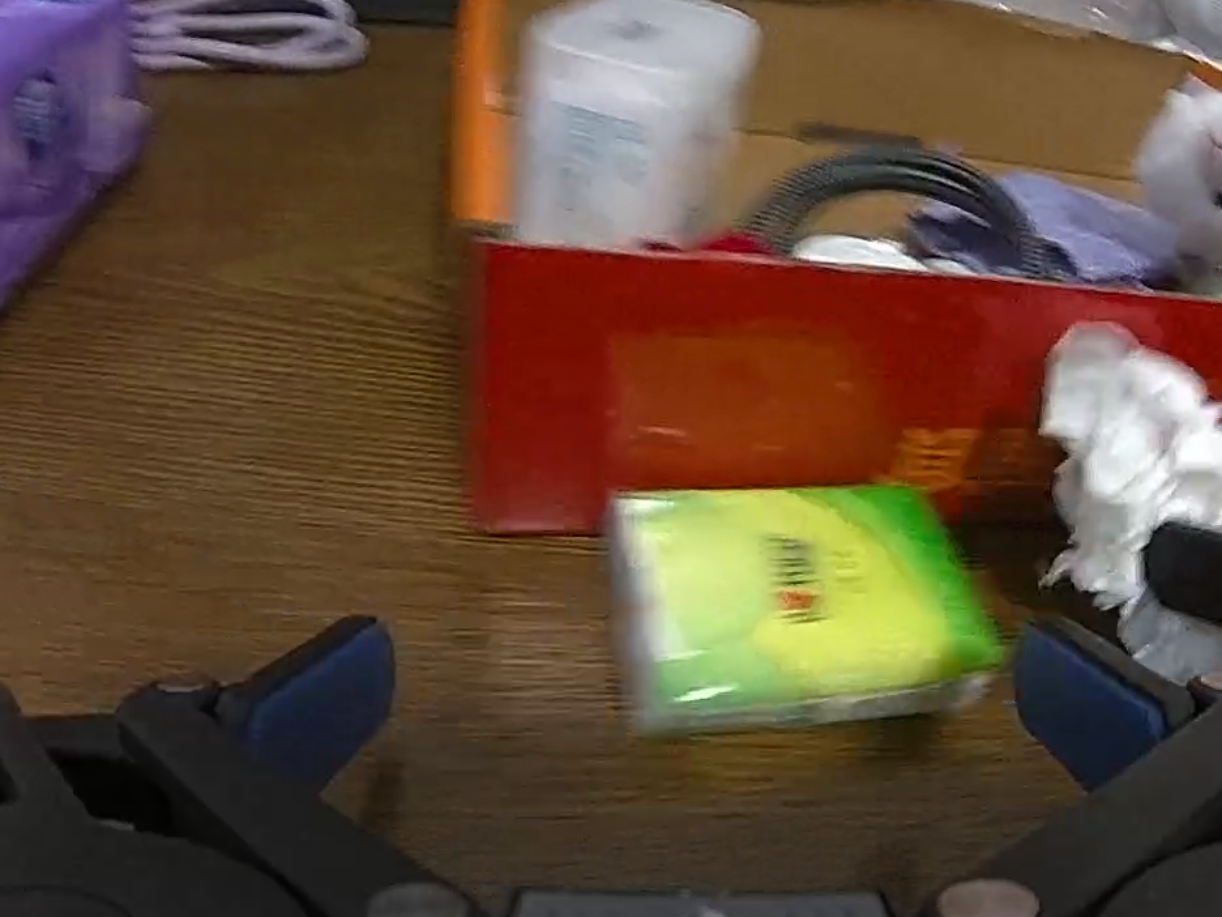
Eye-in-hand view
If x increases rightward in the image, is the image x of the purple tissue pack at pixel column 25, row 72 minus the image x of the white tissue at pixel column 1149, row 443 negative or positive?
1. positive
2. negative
2.
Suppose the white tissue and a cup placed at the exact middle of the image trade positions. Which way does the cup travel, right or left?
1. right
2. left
1.
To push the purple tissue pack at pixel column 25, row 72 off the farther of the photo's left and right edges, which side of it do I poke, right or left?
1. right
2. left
2.
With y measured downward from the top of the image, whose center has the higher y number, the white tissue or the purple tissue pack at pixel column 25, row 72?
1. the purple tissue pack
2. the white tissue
2.
